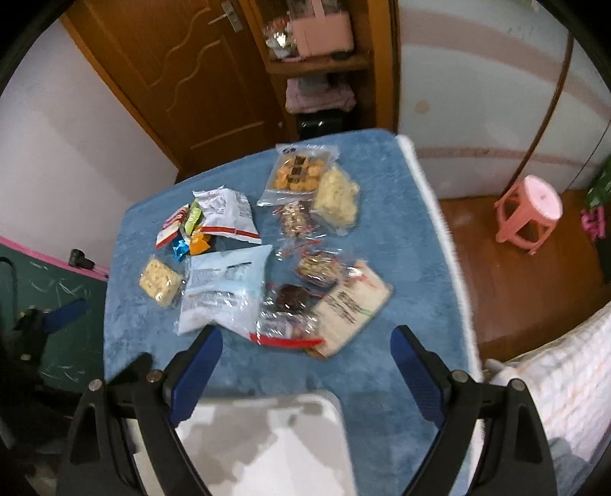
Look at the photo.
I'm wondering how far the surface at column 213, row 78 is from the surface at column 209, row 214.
110.8 cm.
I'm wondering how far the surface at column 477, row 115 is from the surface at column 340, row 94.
53.3 cm.
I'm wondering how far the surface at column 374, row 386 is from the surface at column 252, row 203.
32.6 cm.
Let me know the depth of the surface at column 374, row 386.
23.9 cm.
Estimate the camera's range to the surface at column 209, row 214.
31.7 cm.
